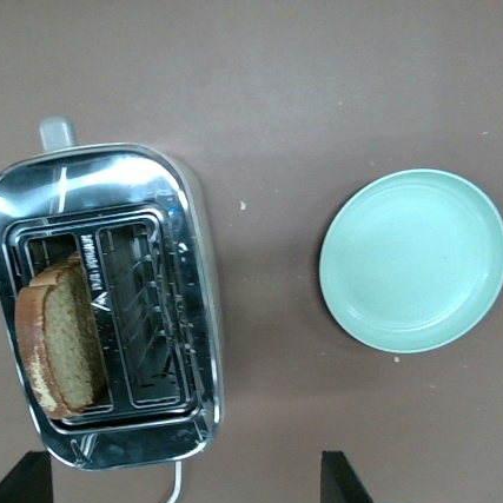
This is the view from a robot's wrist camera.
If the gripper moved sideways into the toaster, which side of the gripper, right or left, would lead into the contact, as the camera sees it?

Left

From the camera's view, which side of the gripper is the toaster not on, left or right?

Right

